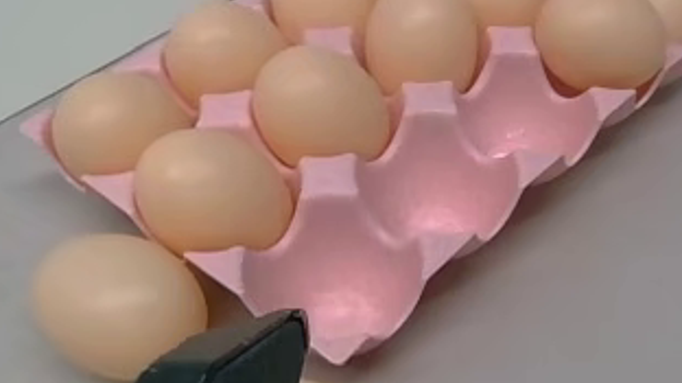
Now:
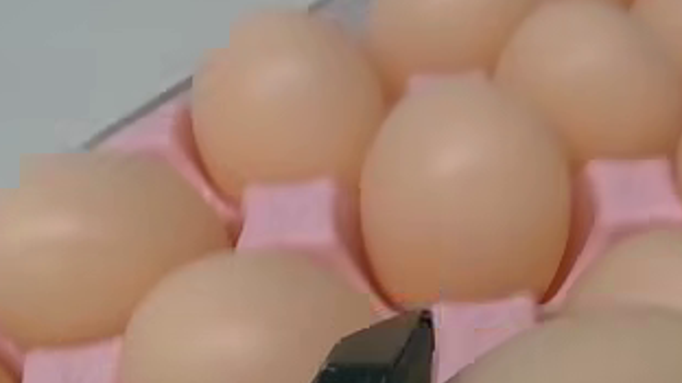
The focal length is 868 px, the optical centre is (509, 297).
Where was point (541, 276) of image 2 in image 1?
[460, 77]
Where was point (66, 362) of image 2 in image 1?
[224, 98]
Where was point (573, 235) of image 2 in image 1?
[479, 59]
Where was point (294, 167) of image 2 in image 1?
[330, 20]
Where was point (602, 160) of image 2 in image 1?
[495, 25]
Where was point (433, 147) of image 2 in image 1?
[405, 9]
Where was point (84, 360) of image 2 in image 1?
[231, 97]
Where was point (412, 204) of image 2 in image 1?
[393, 37]
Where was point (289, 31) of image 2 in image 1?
out of view
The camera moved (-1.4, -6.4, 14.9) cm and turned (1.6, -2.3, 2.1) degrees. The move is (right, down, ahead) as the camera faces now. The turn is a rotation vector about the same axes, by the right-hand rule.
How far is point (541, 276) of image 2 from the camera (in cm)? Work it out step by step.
Match in image 1: (460, 77)
Lens distortion: small
Without the rotation = (460, 77) rotated by (-1.6, 2.3, -2.1) degrees = (488, 104)
Parallax in y = 104 - 276 = -172 px
Pixels from centre = 104 - 297 = -193 px
Depth = (focal length * move down - pixels from centre * move ahead) / parallax = (868 * (-6.4) - (-193) * 14.9) / (-172) = (-5555.2 - (-2875.7)) / (-172) = -2679.5 / (-172) = 15.6 cm
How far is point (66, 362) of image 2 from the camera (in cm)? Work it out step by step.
Match in image 1: (224, 98)
Lens distortion: small
Without the rotation = (224, 98) rotated by (-1.6, 2.3, -2.1) degrees = (257, 135)
Parallax in y = 135 - 362 = -227 px
Pixels from centre = 135 - 297 = -162 px
Depth = (focal length * move down - pixels from centre * move ahead) / parallax = (868 * (-6.4) - (-162) * 14.9) / (-227) = (-5555.2 - (-2413.8)) / (-227) = -3141.4 / (-227) = 13.8 cm
